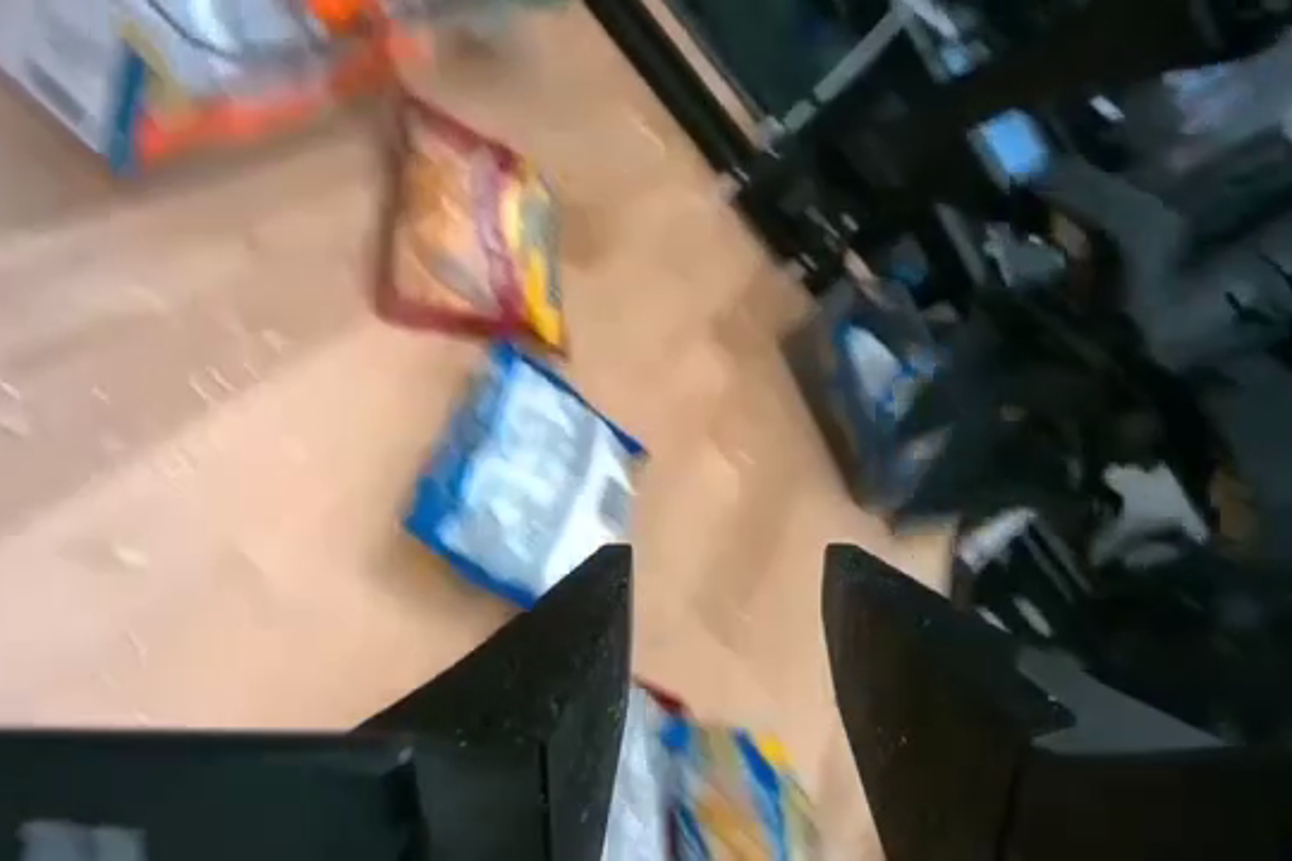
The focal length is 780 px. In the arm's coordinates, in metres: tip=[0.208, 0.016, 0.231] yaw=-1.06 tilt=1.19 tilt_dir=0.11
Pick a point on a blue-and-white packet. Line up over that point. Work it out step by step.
Blue-and-white packet: at (522, 474)
Where the gripper would land: (153, 836)
Offset right in the image: about 0.091 m
Offset up in the image: about 0.166 m
Image right, in the arm's axes = (cos(yaw), sin(yaw)) = (cos(-1.06), sin(-1.06)) = (0.489, -0.872)
Image up, in the arm's axes = (-sin(yaw), cos(yaw)) = (0.872, 0.489)
Move = offset right * image right + offset up * image up = 0.091 * (0.489, -0.872) + 0.166 * (0.872, 0.489) = (0.189, 0.002) m
Target = tip + move = (0.208, 0.016) + (0.189, 0.002) = (0.397, 0.018) m
Length of the move = sqrt(0.189^2 + 0.002^2) = 0.189 m
Lined up before moving (within 0.02 m)? 0.189 >= 0.02, so no
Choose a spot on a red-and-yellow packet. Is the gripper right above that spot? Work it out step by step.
Red-and-yellow packet: at (474, 237)
Where the gripper would land: (153, 836)
Offset right in the image: about 0.041 m
Offset up in the image: about 0.307 m
Image right, in the arm's axes = (cos(yaw), sin(yaw)) = (cos(-1.06), sin(-1.06)) = (0.489, -0.872)
Image up, in the arm's axes = (-sin(yaw), cos(yaw)) = (0.872, 0.489)
Move = offset right * image right + offset up * image up = 0.041 * (0.489, -0.872) + 0.307 * (0.872, 0.489) = (0.288, 0.114) m
Target = tip + move = (0.208, 0.016) + (0.288, 0.114) = (0.496, 0.130) m
Length of the move = sqrt(0.288^2 + 0.114^2) = 0.310 m
Lined up (within 0.02 m)? 0.310 >= 0.02, so no
